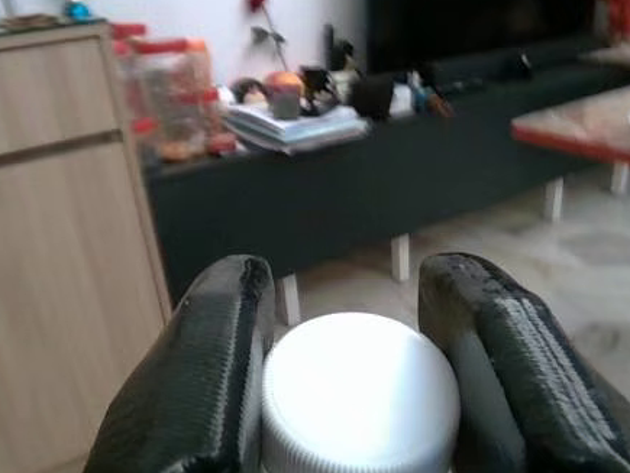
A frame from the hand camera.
Judging from the image, how far is the spot at pixel (487, 311) from the spot at pixel (249, 347) (millimeters)?
Answer: 30 mm.
I wonder if the spot at pixel (487, 311) is further away from the camera than the spot at pixel (148, 129).
A. No
B. Yes
Answer: A
Which of the spot at pixel (86, 23) and the spot at pixel (242, 362) is at the front, depth-wise?
A. the spot at pixel (242, 362)
B. the spot at pixel (86, 23)
Answer: A
I'd like the distance from the camera to the spot at pixel (249, 347).
A. 71 mm
B. 142 mm
Answer: A
